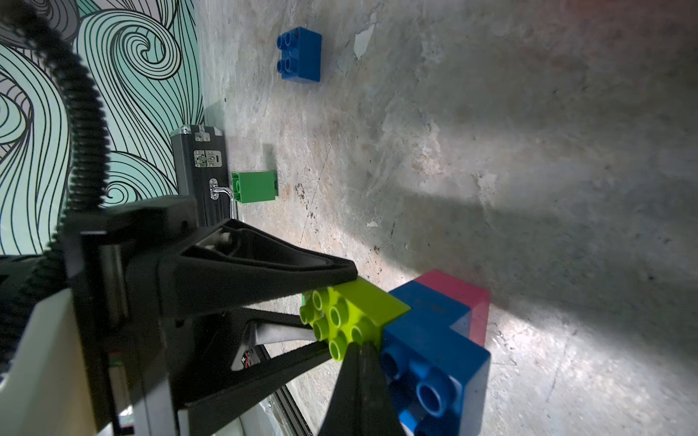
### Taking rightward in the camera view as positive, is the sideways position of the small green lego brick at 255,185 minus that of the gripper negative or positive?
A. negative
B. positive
A

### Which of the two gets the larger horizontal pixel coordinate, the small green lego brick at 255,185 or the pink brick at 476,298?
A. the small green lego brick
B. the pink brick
B

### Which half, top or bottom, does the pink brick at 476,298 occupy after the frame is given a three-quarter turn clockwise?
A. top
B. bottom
A

